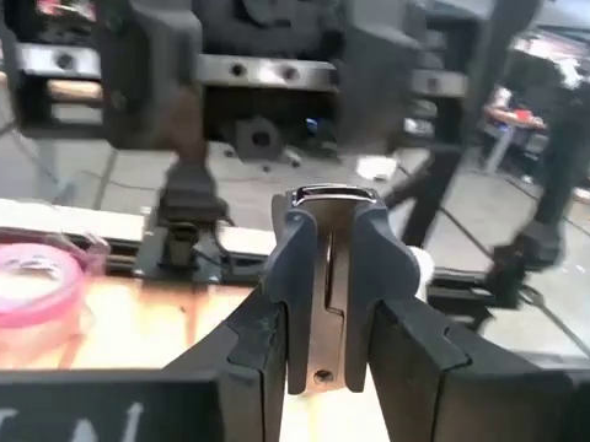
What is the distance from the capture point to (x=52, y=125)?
15.0 centimetres

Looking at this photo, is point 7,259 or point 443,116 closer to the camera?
point 443,116

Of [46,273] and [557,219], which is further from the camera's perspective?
[557,219]

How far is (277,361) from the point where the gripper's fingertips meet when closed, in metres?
0.04

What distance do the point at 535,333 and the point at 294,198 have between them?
2.75 metres

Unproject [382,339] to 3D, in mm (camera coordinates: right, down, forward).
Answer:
(19, 25, 85)

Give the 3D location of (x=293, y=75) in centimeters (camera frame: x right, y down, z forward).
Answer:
(-0.1, -5.7, 15.6)

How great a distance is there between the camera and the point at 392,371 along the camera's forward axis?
0.08m

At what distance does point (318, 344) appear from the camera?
9.7cm

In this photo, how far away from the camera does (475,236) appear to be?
10.627ft

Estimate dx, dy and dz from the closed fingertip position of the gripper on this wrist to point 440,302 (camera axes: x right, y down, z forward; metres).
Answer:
(0.250, 0.126, 0.600)

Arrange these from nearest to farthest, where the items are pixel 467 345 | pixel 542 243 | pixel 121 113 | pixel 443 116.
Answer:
pixel 467 345 < pixel 121 113 < pixel 443 116 < pixel 542 243

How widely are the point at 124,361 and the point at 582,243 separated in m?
4.40

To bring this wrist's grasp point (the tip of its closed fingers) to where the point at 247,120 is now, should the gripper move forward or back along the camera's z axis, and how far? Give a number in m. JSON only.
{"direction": "forward", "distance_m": 0.058}

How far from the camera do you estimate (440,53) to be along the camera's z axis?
0.567ft

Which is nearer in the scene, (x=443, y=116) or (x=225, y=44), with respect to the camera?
(x=225, y=44)

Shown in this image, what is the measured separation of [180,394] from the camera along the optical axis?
3.4cm

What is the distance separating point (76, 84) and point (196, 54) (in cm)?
4.8

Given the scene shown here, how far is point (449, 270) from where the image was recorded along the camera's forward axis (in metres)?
0.79

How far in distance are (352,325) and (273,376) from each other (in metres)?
0.03

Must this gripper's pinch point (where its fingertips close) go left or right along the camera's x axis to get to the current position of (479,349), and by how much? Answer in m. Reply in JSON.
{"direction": "right", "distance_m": 0.021}

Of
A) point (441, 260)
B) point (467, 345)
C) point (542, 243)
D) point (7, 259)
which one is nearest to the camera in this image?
point (467, 345)

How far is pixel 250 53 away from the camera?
0.16m

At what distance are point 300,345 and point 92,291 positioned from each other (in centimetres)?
53.2

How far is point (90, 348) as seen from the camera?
0.46 m

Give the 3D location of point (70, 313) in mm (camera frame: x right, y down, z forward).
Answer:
(-269, 111, 470)

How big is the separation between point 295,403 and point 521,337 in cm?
227.7
